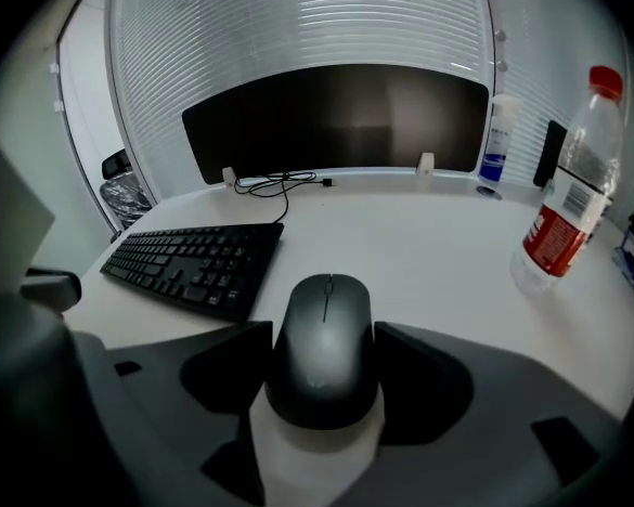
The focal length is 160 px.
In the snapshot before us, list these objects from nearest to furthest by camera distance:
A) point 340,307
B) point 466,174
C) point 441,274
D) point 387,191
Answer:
point 340,307
point 441,274
point 387,191
point 466,174

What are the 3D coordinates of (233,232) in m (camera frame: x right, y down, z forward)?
(-0.111, -0.027, 0.203)

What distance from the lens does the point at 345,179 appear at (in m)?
0.355

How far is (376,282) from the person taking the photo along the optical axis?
150 millimetres

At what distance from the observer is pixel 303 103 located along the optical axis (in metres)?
0.278

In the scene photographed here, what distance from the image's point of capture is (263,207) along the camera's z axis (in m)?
0.298

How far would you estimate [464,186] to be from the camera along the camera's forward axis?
0.934 feet

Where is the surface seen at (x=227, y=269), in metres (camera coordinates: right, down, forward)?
(-0.093, 0.017, 0.158)

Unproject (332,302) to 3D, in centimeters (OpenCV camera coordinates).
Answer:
(1.0, 3.2, 10.4)

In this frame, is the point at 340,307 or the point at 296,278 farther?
the point at 296,278

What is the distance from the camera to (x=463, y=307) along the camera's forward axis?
4.48 inches

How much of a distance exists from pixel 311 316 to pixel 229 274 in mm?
102

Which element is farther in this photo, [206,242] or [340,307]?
[206,242]

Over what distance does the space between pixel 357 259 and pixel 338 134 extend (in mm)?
314

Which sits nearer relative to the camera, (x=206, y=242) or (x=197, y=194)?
(x=206, y=242)

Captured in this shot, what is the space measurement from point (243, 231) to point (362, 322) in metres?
0.177

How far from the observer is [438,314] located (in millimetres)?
115

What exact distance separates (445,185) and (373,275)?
0.321m

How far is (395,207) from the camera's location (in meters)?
0.243

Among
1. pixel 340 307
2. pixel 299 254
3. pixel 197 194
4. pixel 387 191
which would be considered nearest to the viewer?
pixel 340 307

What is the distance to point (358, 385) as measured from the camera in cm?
7.2

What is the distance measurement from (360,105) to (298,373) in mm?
439

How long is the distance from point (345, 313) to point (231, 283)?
0.110m
